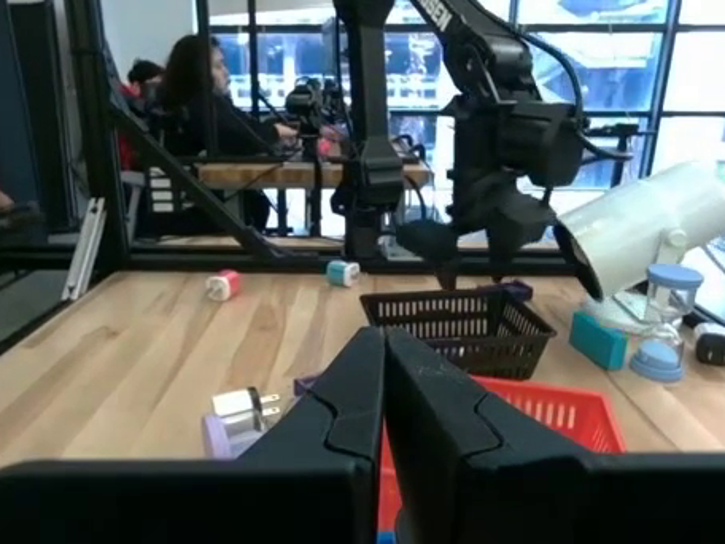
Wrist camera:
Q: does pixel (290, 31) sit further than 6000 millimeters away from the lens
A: no
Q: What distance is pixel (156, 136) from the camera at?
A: 1777 millimeters
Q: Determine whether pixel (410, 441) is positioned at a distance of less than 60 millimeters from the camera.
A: no
